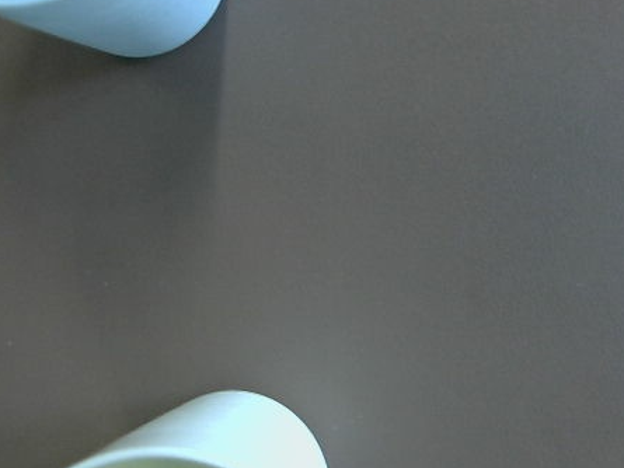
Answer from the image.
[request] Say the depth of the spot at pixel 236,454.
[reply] about 151 mm
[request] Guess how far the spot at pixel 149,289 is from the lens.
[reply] about 206 mm
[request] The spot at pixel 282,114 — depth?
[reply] about 202 mm
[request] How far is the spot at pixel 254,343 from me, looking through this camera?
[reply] about 204 mm
